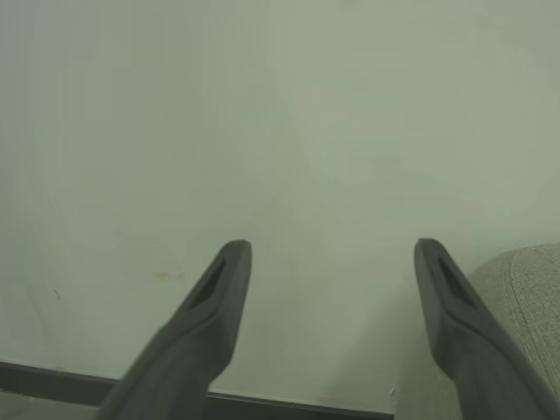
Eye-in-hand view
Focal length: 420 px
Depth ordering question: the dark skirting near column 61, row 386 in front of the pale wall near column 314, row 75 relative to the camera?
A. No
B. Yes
A
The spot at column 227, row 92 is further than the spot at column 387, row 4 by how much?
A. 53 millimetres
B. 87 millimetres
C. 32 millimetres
A
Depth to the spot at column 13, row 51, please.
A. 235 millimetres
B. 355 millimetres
B
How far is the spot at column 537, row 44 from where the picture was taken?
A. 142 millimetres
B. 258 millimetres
B
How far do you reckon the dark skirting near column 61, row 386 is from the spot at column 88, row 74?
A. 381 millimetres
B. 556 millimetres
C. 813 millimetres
A
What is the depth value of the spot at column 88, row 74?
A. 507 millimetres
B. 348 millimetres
B
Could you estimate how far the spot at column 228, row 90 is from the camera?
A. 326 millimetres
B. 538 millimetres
A
